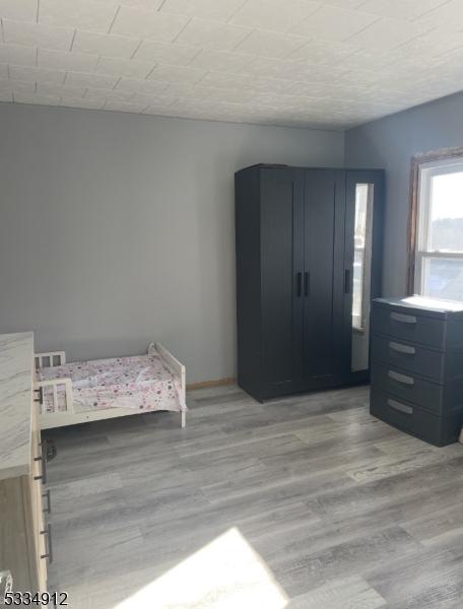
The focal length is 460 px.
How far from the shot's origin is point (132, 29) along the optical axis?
229 centimetres

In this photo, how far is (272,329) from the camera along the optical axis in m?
3.95

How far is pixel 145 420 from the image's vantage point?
3689mm

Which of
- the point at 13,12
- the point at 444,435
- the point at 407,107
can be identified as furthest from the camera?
the point at 407,107

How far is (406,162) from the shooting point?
3951mm

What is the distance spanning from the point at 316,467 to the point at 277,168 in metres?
2.29

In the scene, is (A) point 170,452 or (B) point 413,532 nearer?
(B) point 413,532

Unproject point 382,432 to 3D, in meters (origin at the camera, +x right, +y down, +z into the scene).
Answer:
(1.10, 0.94, 3.38)

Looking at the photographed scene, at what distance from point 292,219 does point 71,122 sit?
194 cm

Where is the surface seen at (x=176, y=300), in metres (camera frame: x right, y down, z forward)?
(-0.51, -0.03, 4.24)

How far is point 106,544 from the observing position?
2.22 m

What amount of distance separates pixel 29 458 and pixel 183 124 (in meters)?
3.51

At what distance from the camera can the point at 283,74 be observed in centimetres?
297

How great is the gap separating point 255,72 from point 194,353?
96.9 inches

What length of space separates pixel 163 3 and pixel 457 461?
3039 mm

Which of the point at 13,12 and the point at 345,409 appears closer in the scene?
the point at 13,12

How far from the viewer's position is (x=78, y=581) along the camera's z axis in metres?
2.00

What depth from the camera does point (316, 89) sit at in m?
3.31

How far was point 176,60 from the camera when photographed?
106 inches

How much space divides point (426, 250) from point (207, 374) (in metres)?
2.25

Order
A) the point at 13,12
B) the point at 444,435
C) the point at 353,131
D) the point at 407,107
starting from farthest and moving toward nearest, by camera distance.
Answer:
the point at 353,131
the point at 407,107
the point at 444,435
the point at 13,12

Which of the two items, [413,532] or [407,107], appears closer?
[413,532]

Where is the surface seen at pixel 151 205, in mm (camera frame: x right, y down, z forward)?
(-696, -865, 4047)
